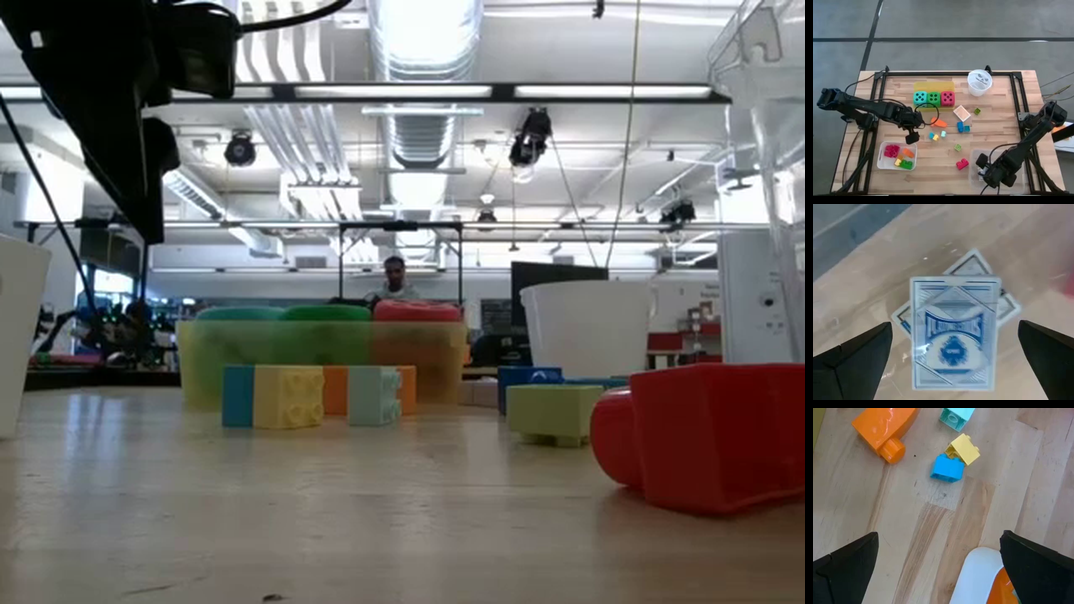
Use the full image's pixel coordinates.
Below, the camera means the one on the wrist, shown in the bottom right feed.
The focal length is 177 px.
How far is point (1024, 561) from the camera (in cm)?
8.2
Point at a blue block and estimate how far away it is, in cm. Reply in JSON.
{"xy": [947, 468], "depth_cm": 19.2}
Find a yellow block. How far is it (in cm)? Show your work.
Location: (965, 448)
Endpoints: (953, 440), (972, 462)
Size in pixels = √((972 - 953)² + (462 - 440)²) = 29 px
Physical size ≈ 3.1 cm
Depth = focal length · physical size / size in pixels = 177 · 3.1 / 29 = 18.9 cm
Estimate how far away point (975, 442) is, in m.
0.227
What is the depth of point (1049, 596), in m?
0.069
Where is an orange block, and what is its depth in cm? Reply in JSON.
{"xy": [882, 427], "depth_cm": 18.3}
